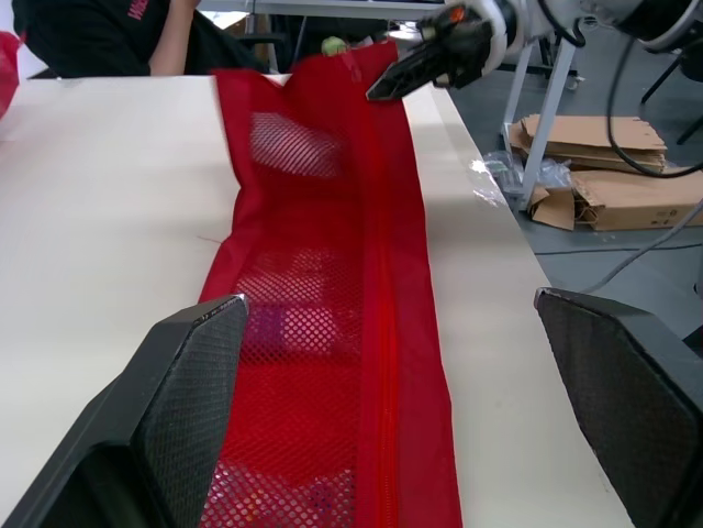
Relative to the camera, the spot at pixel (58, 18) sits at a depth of 31.8 inches.
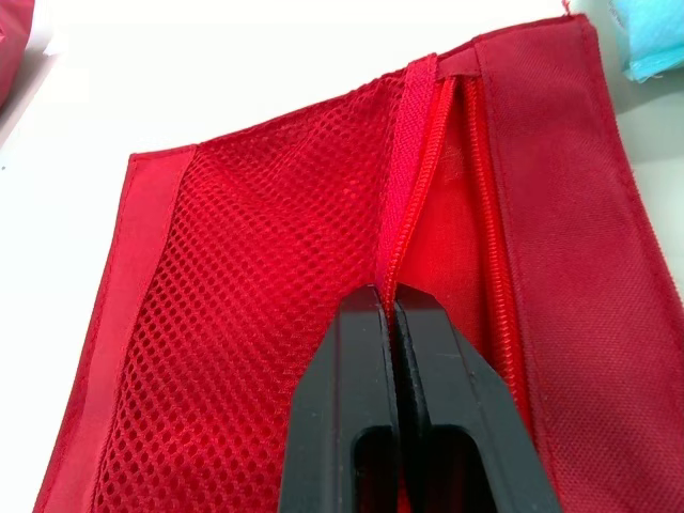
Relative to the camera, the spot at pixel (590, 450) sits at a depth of 3.1 inches.
